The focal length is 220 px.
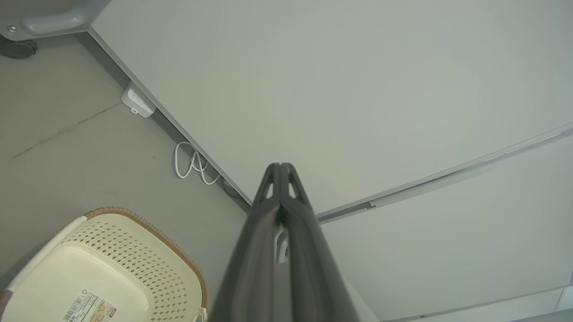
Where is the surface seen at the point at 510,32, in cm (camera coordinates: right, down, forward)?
(56.7, -30.8, 51.5)

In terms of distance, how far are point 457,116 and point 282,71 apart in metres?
0.55

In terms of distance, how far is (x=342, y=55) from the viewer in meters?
0.57

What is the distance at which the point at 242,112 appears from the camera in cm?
67.6

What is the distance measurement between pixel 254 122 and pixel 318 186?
346mm

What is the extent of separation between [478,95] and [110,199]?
40.26 inches

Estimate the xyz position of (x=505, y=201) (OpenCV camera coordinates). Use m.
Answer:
(0.866, 0.191, 0.823)

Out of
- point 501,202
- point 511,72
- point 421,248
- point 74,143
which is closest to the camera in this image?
point 74,143

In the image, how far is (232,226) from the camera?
846 millimetres

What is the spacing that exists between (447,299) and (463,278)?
0.836 feet

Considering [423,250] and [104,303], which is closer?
[104,303]

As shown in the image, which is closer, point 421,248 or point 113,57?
point 113,57

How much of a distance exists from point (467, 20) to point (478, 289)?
1483 mm

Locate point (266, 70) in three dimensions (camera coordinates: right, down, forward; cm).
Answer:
(-5.7, -23.2, 60.4)

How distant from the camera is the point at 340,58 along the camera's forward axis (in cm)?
57.9

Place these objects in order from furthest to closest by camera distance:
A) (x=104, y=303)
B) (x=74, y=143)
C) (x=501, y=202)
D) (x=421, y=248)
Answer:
(x=421, y=248), (x=501, y=202), (x=74, y=143), (x=104, y=303)

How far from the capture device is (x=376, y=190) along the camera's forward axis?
833mm

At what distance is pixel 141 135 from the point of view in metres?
0.66

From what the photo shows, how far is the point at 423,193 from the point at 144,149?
3.232ft

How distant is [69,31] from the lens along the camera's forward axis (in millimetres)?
516

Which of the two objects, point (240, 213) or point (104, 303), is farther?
point (240, 213)

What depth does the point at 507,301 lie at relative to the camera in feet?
3.93

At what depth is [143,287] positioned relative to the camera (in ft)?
1.53
